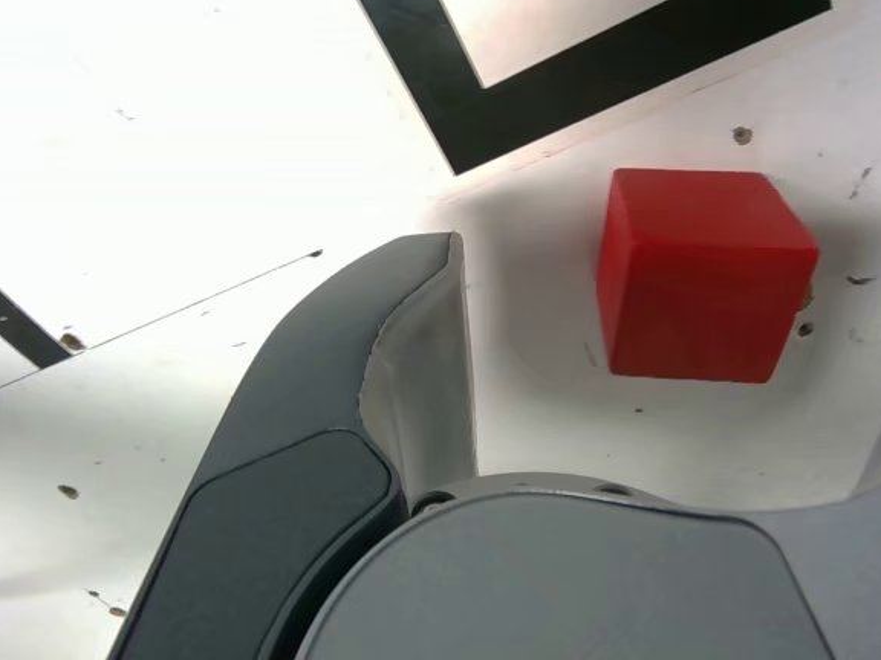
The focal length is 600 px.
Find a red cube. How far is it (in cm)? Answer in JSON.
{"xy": [702, 294], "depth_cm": 13.3}
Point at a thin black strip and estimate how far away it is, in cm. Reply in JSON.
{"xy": [8, 321], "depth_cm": 22.1}
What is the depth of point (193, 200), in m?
0.182
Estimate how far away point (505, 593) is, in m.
0.053
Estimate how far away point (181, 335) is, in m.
0.216
